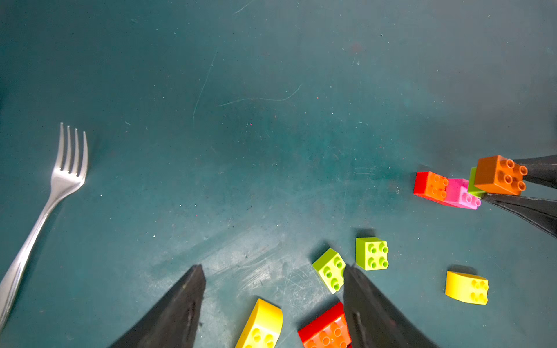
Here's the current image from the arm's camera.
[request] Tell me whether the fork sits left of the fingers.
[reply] Yes
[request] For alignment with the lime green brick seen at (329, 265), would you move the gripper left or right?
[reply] Right
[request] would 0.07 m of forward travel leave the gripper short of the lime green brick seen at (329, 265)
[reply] Yes
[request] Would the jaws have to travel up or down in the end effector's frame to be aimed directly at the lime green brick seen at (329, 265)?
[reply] Down
